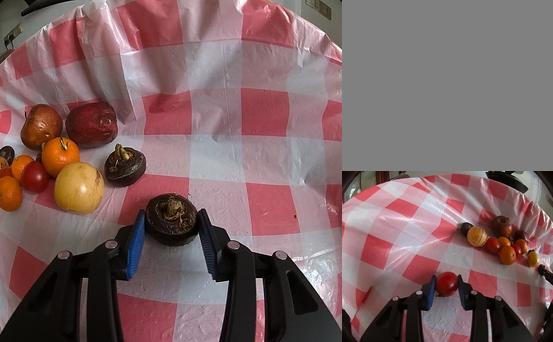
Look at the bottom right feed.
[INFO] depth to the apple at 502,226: 166 mm
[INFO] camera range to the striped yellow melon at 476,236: 149 mm
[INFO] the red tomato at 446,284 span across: 30 mm
